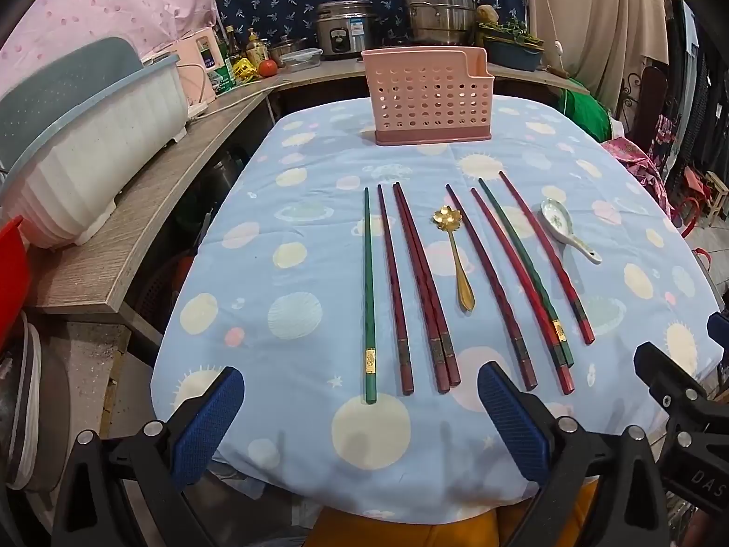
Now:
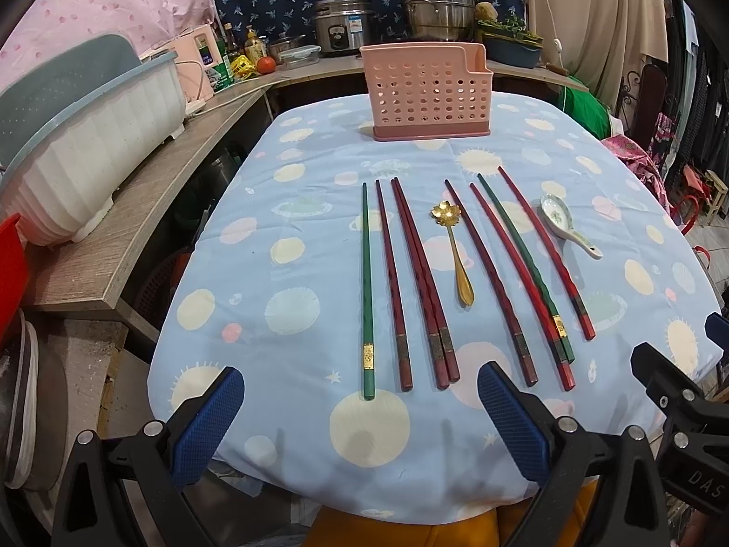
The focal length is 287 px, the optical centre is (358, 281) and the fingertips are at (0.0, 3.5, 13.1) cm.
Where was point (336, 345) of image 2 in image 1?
[338, 350]
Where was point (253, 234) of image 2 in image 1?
[255, 239]
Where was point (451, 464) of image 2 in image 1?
[450, 466]
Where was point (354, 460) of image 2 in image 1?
[355, 462]
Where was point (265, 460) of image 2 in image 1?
[267, 463]
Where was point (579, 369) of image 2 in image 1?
[578, 373]
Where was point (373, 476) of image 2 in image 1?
[373, 477]
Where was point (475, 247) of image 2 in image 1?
[476, 252]
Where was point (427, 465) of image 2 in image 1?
[426, 466]
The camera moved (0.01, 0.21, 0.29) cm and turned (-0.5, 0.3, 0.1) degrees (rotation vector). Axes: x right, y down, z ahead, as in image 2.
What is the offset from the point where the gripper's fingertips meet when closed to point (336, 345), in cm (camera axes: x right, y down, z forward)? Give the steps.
Match in image 1: (338, 350)
Lens distortion: small
With the camera's turn undone = (338, 350) rotated by (0.5, -0.3, -0.1) degrees = (337, 347)
Disparity in y = 347 − 345 = 2 px, too small to triangulate
Depth by eye ≈ 20.8 cm
Right of the camera = (x − centre x) × depth ÷ focal length = (336 − 358) × 20.8 ÷ 287 = -1.6 cm
Down from the camera = (y − centre y) × depth ÷ focal length = (345 − 281) × 20.8 ÷ 287 = 4.6 cm
From the fingertips = (right, down, depth) − fingertips = (-1.6, 4.6, 20.8) − (0.0, 3.5, 13.1) = (-1.6, 1.1, 7.7) cm
Would closing now pinch that exact spot? no
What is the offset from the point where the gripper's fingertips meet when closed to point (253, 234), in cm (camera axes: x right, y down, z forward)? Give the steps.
Match in image 1: (255, 239)
Lens distortion: small
With the camera's turn undone = (255, 239) rotated by (0.5, -0.3, -0.1) degrees = (253, 237)
Disparity in y = 237 − 234 = 3 px, too small to triangulate
Depth by eye ≈ 30.0 cm
Right of the camera ≈ -11.6 cm
Down from the camera ≈ -5.3 cm
From the fingertips = (right, down, depth) − fingertips = (-11.6, -5.3, 30.0) − (0.0, 3.5, 13.1) = (-11.6, -8.8, 16.9) cm
Would closing now pinch that exact spot? no
